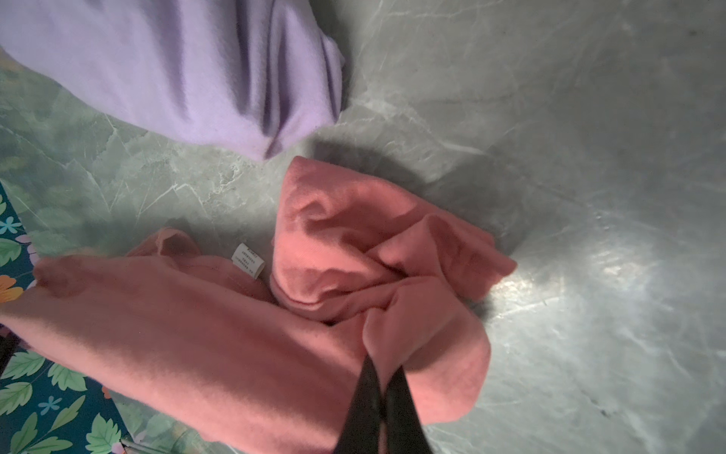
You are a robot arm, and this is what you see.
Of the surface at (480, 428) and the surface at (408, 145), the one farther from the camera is the surface at (480, 428).
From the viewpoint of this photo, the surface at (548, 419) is 13.4 cm away.
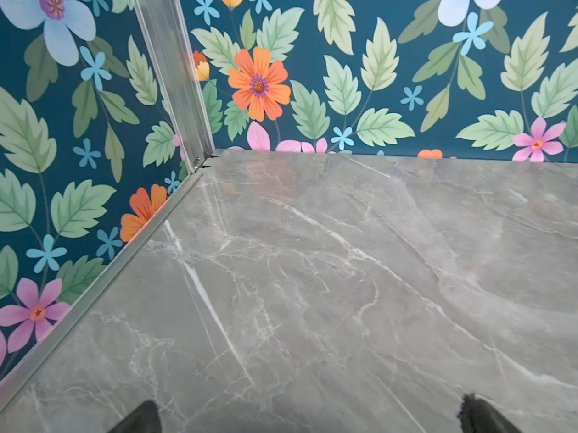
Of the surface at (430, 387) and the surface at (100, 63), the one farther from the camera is the surface at (100, 63).
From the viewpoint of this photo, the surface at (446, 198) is 32.5 cm away.
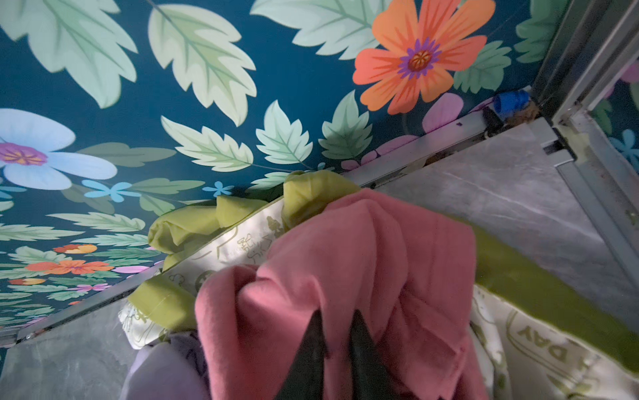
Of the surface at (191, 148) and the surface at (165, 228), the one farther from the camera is the surface at (165, 228).
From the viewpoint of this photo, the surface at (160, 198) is 21.8 cm away.
